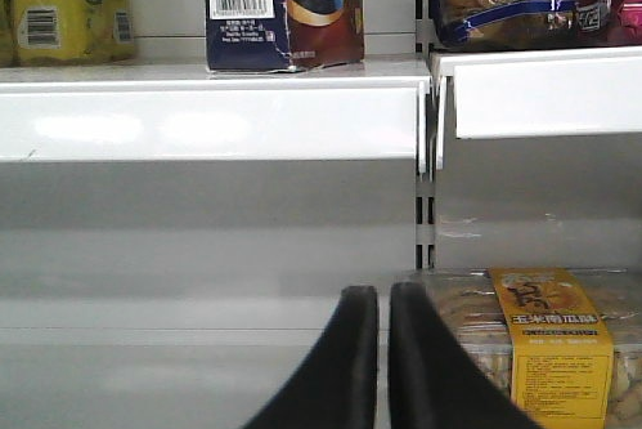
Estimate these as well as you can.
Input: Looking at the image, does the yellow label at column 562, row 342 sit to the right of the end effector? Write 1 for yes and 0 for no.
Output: 1
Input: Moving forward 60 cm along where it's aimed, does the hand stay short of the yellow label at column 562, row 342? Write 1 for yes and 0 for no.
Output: 0
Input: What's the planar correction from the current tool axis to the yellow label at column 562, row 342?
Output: right: 13.5 cm, down: 21.0 cm
